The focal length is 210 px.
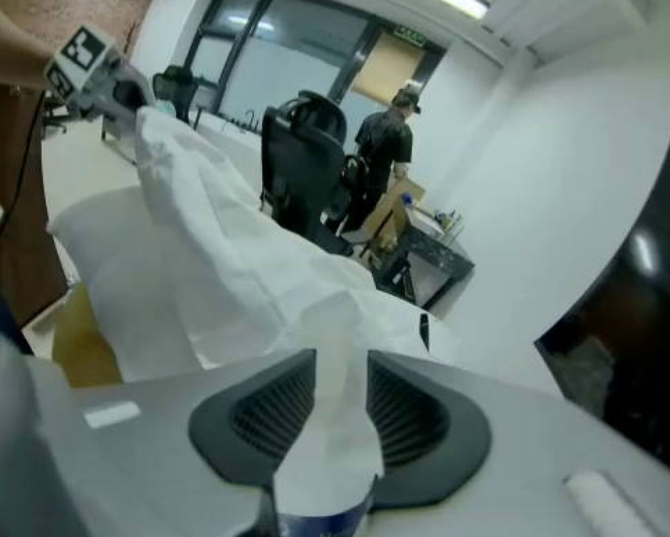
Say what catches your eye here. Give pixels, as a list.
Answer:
- cloth [233,236]

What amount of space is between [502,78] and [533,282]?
2.114 meters

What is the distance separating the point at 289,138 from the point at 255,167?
1.636 meters

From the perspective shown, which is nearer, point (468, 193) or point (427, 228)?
point (427, 228)

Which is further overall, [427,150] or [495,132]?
[427,150]

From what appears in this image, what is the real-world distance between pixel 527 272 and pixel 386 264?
78.6 centimetres

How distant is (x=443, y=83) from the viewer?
1550 millimetres

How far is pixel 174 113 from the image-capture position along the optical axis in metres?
1.492

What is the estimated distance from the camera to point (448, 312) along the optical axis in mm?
1220

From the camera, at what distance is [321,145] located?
0.585 metres

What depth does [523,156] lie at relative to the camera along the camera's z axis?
101.0cm

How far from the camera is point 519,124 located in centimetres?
111.6

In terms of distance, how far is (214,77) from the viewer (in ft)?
6.860

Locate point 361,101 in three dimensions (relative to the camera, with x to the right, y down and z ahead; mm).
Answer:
(307, -2015, 2077)

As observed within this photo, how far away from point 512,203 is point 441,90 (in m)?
1.570

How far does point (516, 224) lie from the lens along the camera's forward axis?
94.4 cm

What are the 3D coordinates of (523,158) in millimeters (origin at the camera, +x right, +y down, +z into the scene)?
(1304, -730, 1012)

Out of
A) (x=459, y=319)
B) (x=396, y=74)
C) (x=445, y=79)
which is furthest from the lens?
(x=396, y=74)
